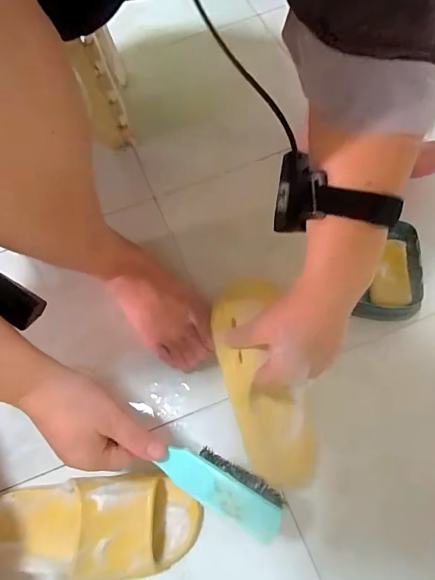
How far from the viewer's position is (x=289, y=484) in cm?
36.1

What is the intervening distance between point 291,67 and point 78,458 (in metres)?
0.60

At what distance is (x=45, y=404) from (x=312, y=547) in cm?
31.6

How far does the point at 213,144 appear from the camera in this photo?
0.64 m

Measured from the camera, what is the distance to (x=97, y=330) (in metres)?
0.49

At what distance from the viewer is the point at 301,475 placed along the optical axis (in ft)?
1.21

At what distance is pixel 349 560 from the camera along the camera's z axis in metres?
0.38

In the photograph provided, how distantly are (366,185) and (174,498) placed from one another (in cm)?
35.6

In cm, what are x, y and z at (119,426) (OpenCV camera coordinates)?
(-8.1, 11.3, 29.0)

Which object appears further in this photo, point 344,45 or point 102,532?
point 102,532

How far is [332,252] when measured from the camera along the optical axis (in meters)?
0.29

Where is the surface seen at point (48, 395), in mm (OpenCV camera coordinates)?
(-134, 84, 279)

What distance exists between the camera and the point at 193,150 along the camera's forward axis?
644mm

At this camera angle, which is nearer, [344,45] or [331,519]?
[344,45]

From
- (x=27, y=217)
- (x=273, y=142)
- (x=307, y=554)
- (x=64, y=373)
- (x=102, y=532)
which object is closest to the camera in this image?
(x=27, y=217)

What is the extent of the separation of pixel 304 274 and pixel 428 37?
0.16m

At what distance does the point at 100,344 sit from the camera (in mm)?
481

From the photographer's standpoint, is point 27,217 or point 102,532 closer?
point 27,217

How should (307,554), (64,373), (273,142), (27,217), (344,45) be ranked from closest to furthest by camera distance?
(27,217)
(344,45)
(64,373)
(307,554)
(273,142)

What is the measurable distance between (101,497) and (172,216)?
0.44m

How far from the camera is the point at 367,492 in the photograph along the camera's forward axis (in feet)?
1.39

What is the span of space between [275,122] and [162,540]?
60.5cm

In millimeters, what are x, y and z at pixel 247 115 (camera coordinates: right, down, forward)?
(47, -284, 631)
